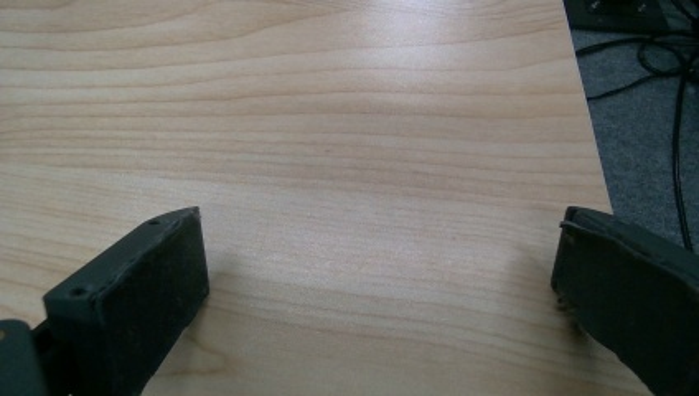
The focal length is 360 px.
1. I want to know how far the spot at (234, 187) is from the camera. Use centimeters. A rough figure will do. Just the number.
11
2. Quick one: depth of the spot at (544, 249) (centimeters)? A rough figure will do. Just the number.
10
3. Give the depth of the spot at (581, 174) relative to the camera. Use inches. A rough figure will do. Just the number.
4
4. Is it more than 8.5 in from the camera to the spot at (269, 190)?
no
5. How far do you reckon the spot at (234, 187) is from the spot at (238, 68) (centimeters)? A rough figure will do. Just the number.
5
